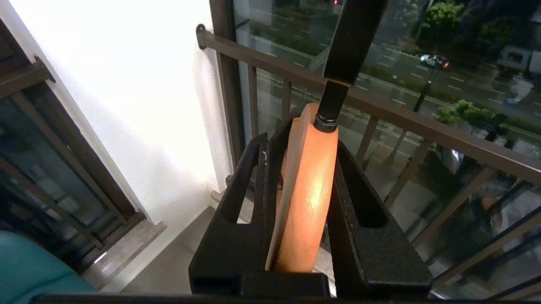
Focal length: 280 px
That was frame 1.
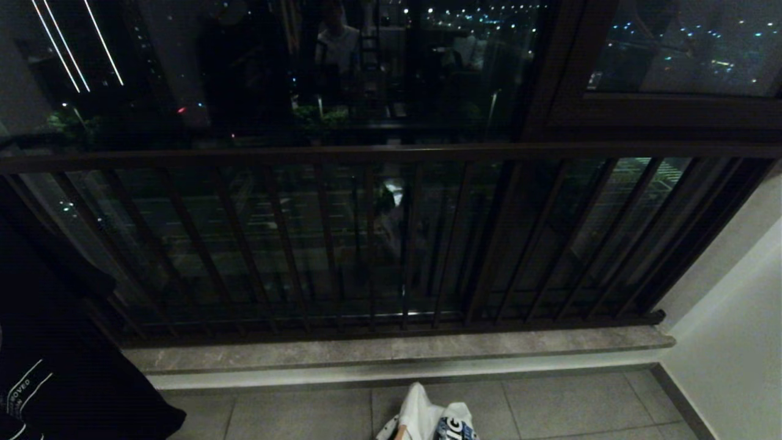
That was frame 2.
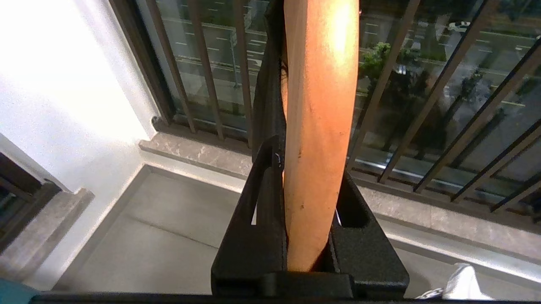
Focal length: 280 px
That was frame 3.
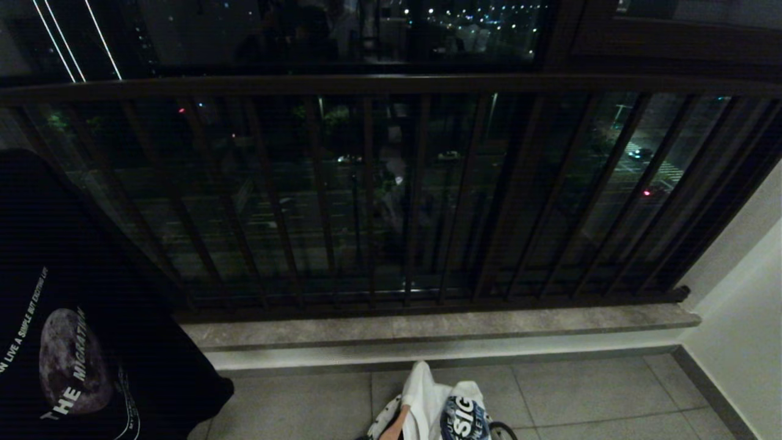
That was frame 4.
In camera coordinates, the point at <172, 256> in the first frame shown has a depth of 150.4 cm.
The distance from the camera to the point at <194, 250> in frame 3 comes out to 122.6 cm.
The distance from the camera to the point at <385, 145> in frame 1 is 72.1 cm.
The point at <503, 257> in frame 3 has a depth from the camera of 103.0 cm.
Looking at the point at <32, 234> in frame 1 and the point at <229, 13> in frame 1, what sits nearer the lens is the point at <229, 13> in frame 1.
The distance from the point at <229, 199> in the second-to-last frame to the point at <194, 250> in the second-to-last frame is 27.6 cm.
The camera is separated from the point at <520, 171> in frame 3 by 82.8 cm.
